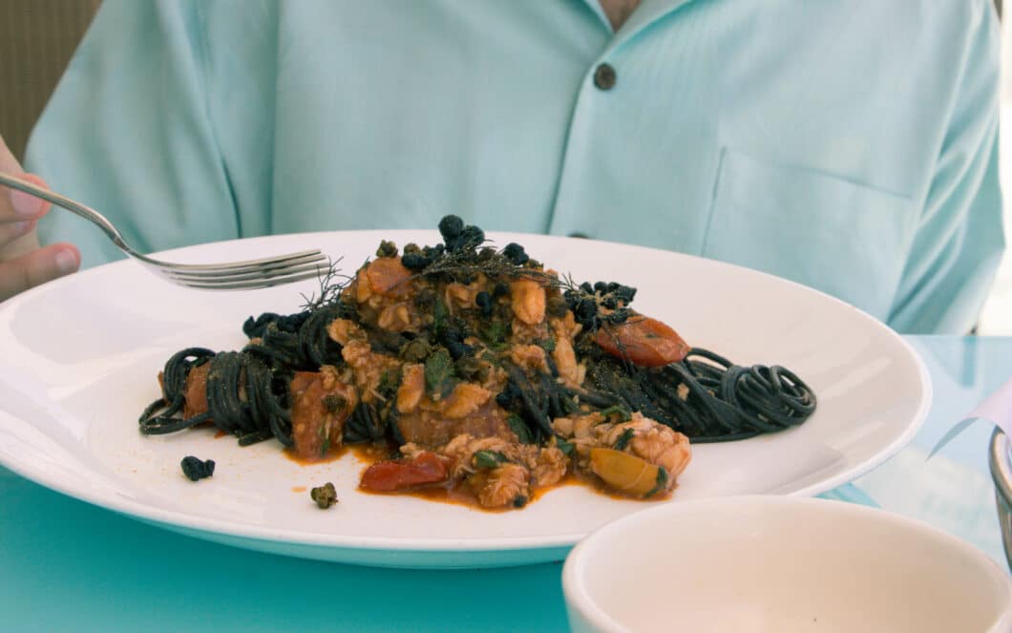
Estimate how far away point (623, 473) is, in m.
0.822
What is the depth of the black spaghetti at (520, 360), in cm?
87.3
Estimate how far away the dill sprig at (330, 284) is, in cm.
93.5
